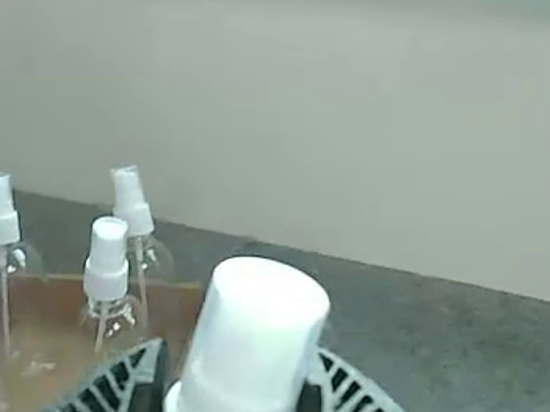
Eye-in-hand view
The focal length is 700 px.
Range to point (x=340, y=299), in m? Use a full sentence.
The camera sees point (x=340, y=299) at a depth of 0.525 m.

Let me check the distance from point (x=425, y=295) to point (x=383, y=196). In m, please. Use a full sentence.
The real-world distance between point (x=425, y=295) and point (x=383, y=196) is approximately 0.080 m.

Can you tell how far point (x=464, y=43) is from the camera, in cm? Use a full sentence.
Relative to the camera, point (x=464, y=43) sits at a depth of 46.6 cm.

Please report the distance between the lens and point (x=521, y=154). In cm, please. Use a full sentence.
The z-distance from the camera to point (x=521, y=154) is 48.6 cm.

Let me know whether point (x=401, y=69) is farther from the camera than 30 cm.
Yes.

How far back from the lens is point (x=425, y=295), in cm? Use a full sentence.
From the viewpoint of this photo, point (x=425, y=295) is 52.8 cm away.

